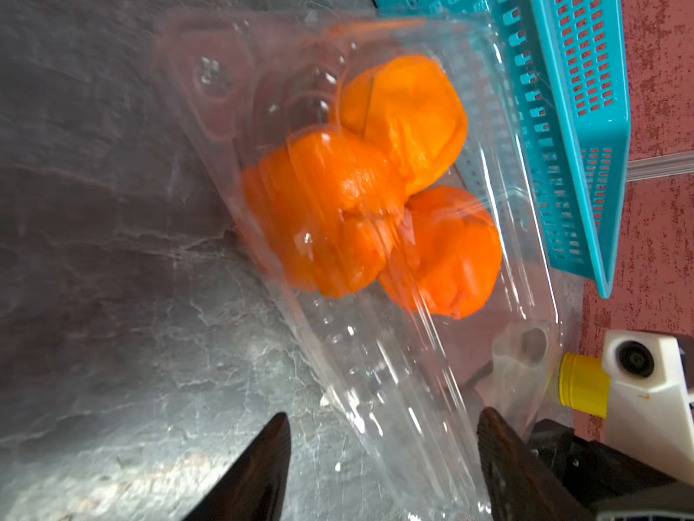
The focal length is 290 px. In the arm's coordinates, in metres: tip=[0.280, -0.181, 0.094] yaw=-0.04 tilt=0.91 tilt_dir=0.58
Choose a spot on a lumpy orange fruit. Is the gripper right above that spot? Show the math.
Lumpy orange fruit: at (323, 190)
Going straight down, the gripper lands at: (270, 363)
Gap right in the image ≈ -0.005 m, after correcting for the viewing angle (in raw pixels, the point is right of the landing spot)
Gap up in the image ≈ 0.075 m
Image right, in the arm's axes = (cos(yaw), sin(yaw)) = (cos(-0.04), sin(-0.04)) = (0.999, -0.040)
Image up, in the arm's axes = (-sin(yaw), cos(yaw)) = (0.040, 0.999)
Move = gap right × image right + gap up × image up = -0.005 × (0.999, -0.040) + 0.075 × (0.040, 0.999) = (-0.002, 0.075) m
New position = tip + move = (0.280, -0.181) + (-0.002, 0.075) = (0.278, -0.106) m
Length of the move = √((-0.002)² + 0.075²) = 0.075 m
Lined up (within 0.02 m)? 0.075 ≥ 0.02, so no
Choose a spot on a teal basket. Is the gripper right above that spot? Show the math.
Teal basket: at (572, 194)
Going straight down, the gripper lands at: (270, 363)
Gap right in the image ≈ 0.171 m
Gap up in the image ≈ 0.093 m
Image right, in the arm's axes = (cos(yaw), sin(yaw)) = (cos(-0.04), sin(-0.04)) = (0.999, -0.040)
Image up, in the arm's axes = (-sin(yaw), cos(yaw)) = (0.040, 0.999)
Move = gap right × image right + gap up × image up = 0.171 × (0.999, -0.040) + 0.093 × (0.040, 0.999) = (0.175, 0.086) m
New position = tip + move = (0.280, -0.181) + (0.175, 0.086) = (0.455, -0.095) m
Length of the move = √(0.175² + 0.086²) = 0.195 m
Lined up (within 0.02 m)? 0.195 ≥ 0.02, so no
